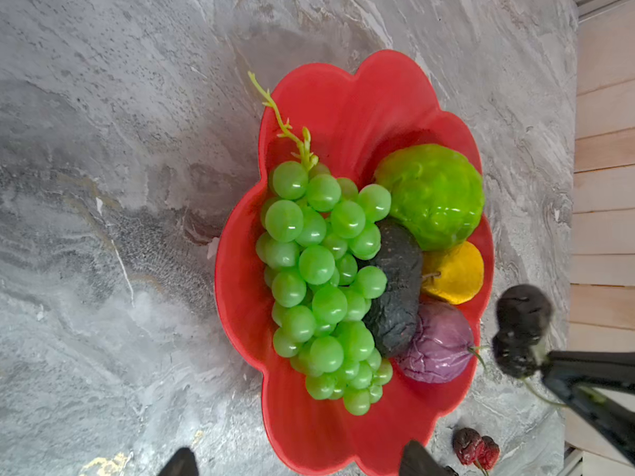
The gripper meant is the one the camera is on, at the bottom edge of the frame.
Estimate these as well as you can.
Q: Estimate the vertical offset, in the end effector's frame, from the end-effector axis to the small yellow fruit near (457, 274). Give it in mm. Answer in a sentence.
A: It's 38mm down.
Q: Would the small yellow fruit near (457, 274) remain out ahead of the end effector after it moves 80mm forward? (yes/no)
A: Yes.
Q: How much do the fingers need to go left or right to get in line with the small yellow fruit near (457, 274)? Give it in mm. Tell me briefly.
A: 121mm right, roughly.
